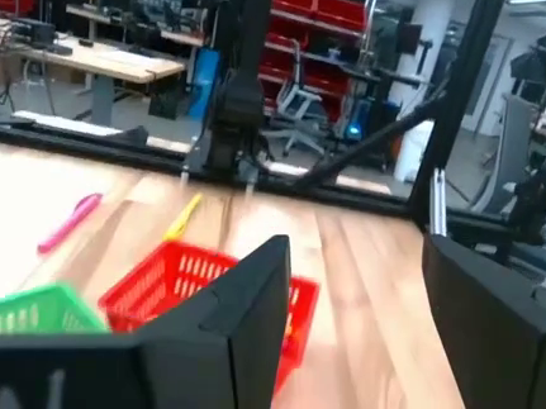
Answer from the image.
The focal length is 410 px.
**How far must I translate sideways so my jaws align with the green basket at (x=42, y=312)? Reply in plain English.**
My estimate is 0.209 m left.

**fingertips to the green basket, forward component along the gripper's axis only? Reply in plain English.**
About 0.142 m along the axis.

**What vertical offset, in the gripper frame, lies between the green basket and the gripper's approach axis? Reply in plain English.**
0.128 m down relative to the gripper axis.

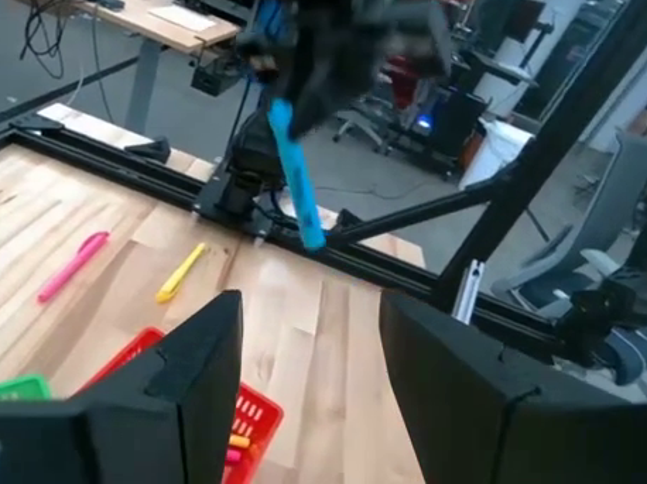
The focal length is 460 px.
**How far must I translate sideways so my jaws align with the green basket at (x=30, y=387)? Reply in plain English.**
My estimate is 0.202 m left.

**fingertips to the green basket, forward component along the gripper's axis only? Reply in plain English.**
About 0.198 m along the axis.

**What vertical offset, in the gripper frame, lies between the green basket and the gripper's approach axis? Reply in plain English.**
0.180 m down relative to the gripper axis.

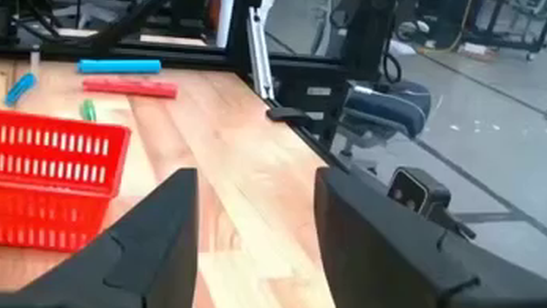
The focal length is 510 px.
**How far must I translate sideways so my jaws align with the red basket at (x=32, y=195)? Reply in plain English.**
My estimate is 0.129 m left.

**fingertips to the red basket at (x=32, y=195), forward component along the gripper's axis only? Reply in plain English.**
About 0.195 m along the axis.

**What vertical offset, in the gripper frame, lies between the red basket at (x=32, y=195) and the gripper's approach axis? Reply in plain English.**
0.113 m down relative to the gripper axis.

